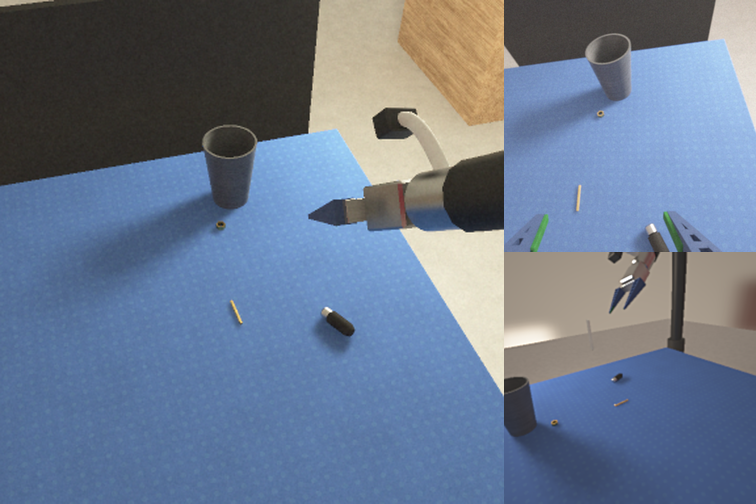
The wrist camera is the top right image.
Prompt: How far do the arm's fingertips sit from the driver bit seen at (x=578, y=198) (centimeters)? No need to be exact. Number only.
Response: 24

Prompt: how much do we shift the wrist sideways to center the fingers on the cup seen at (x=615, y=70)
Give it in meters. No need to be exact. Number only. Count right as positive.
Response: 0.02

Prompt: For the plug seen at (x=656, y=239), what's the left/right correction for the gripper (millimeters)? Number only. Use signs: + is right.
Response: 68

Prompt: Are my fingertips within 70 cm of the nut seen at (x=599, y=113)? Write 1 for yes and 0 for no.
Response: 1

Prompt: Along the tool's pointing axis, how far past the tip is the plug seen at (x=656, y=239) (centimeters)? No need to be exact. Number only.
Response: 13

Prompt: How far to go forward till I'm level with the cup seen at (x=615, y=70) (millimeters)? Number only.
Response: 271

